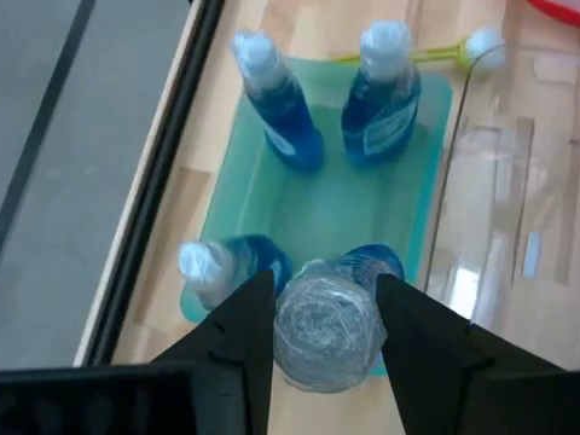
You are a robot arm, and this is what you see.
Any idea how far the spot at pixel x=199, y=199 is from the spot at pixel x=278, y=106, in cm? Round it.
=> 17 centimeters.
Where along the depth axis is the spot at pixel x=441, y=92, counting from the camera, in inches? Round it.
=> 13 inches.
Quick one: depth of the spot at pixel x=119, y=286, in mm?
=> 403 millimeters.
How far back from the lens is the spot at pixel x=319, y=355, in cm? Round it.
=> 9 centimeters.
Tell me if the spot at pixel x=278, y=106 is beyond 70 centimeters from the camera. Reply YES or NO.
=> NO.
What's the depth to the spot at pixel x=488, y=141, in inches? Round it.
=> 15 inches.
